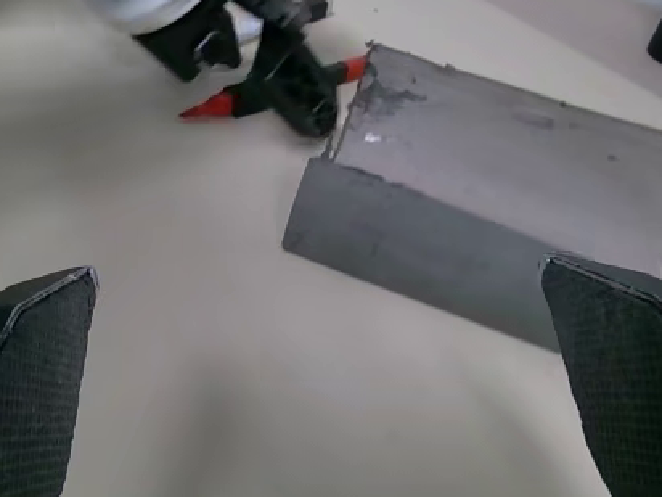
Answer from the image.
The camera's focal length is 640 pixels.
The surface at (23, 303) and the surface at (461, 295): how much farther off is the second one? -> It's 168 mm deeper.
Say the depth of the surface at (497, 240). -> Depth: 237 mm.
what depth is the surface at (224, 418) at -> Roughly 173 mm.
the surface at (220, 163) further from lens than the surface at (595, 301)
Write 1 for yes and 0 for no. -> 1
